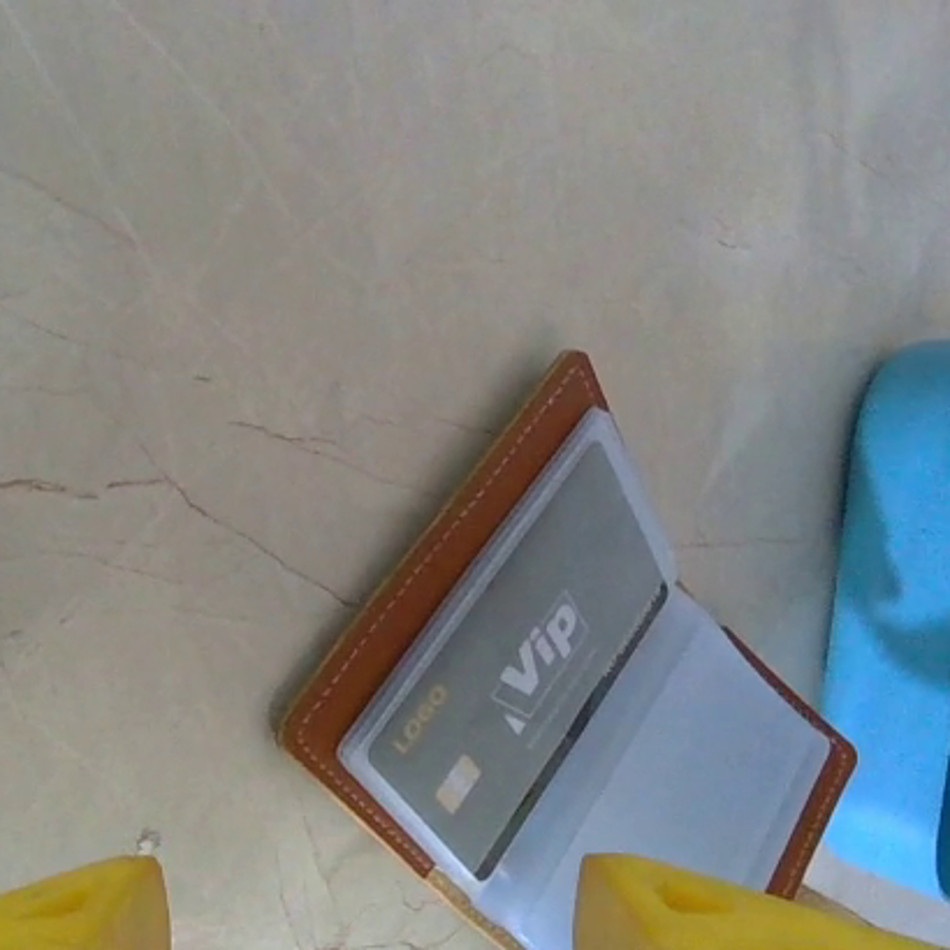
<question>Of the blue tray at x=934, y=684 and the grey credit card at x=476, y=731, which is nearer to your fingertips? Answer in a sentence.</question>
<answer>The grey credit card is closer.</answer>
